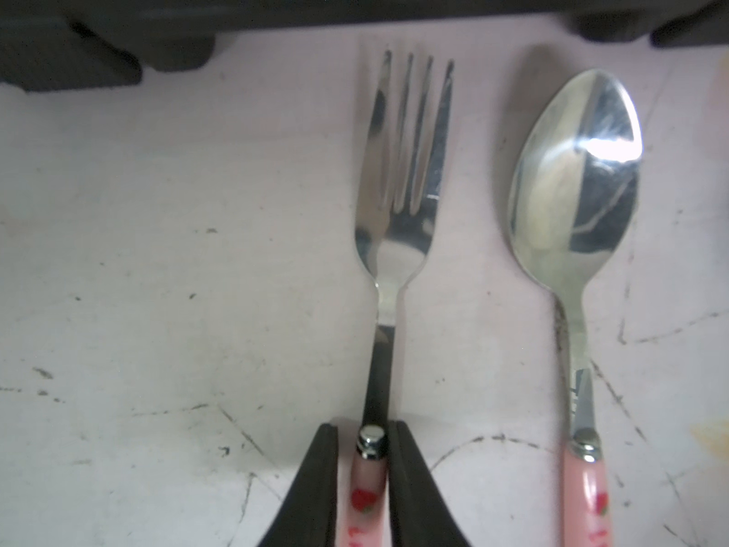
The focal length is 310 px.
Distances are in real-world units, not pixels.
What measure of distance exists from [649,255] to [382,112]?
8.7 centimetres

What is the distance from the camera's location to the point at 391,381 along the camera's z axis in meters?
0.09

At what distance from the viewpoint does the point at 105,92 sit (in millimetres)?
80

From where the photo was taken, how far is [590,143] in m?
0.08

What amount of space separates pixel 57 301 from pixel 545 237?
13.9 cm

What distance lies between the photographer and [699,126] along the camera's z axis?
85 millimetres

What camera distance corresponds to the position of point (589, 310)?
0.304 feet

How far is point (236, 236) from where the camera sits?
87mm

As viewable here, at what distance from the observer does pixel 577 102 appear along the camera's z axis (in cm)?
7.4

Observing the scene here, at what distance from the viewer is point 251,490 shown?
0.10 metres

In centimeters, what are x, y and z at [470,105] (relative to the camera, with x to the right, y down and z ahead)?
(2.9, -4.3, 8.3)

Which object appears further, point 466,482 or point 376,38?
point 466,482

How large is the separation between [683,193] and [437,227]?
7.2 centimetres

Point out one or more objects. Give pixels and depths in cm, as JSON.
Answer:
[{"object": "strawberry fork", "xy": [396, 189], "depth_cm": 8.5}]

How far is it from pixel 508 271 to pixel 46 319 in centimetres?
13.5

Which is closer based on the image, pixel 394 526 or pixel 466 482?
pixel 394 526

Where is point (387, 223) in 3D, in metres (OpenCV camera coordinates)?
(0.007, -0.013, 0.086)

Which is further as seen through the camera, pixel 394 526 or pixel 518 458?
pixel 518 458
